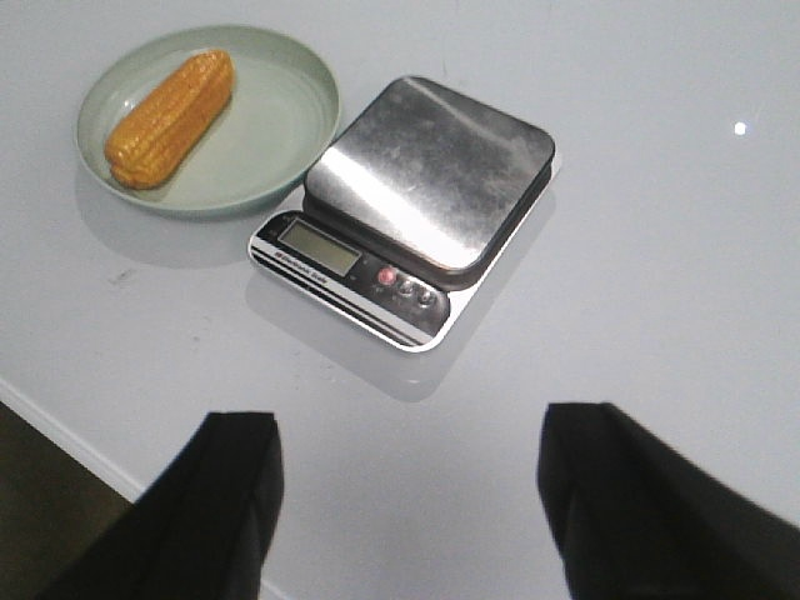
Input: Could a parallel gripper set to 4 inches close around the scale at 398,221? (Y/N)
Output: N.
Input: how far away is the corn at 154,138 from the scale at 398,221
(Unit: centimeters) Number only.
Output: 18.3
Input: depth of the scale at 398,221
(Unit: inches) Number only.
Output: 15.5
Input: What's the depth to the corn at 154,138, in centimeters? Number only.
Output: 42.9
